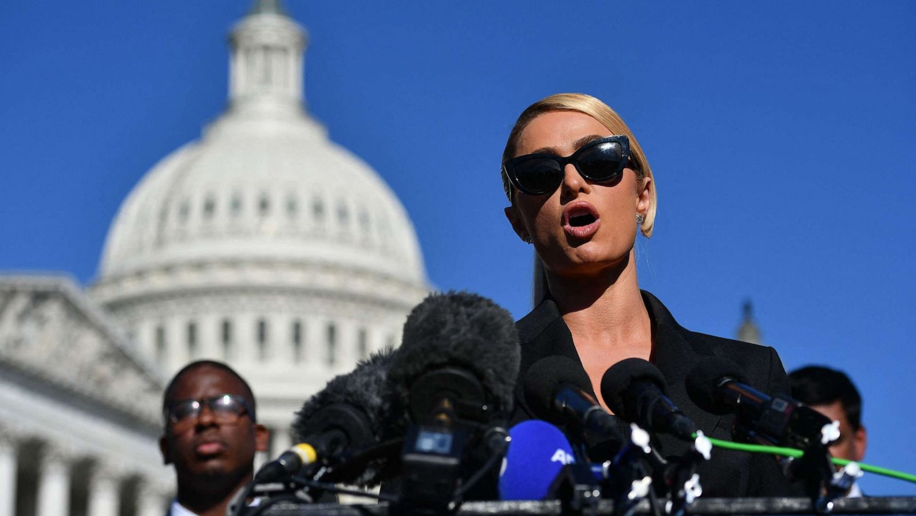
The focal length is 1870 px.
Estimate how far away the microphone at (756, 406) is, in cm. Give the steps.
Opposite edges: (690, 368), (828, 446)
Actual span across the view ~ 33.2 cm
Span in the image = sqrt((828 - 690)**2 + (446 - 368)**2) = 159 px
Distance from the camera = focal length * actual span / span in the image = 1870 * 33.2 / 159 = 390.5 cm
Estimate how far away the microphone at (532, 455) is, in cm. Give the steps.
Opposite edges: (535, 420), (535, 500)
Actual span across the view ~ 17.6 cm
Span in the image = 500 - 420 = 80 px
Distance from the camera = focal length * actual span / span in the image = 1870 * 17.6 / 80 = 411.4 cm
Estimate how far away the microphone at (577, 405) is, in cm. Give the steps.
Opposite edges: (544, 357), (598, 442)
Actual span across the view ~ 22.5 cm
Span in the image = sqrt((598 - 544)**2 + (442 - 357)**2) = 101 px
Distance from the camera = focal length * actual span / span in the image = 1870 * 22.5 / 101 = 416.6 cm
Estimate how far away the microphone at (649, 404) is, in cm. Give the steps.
Opposite edges: (630, 358), (684, 441)
Actual span across the view ~ 21.6 cm
Span in the image = sqrt((684 - 630)**2 + (441 - 358)**2) = 99 px
Distance from the camera = focal length * actual span / span in the image = 1870 * 21.6 / 99 = 408.0 cm
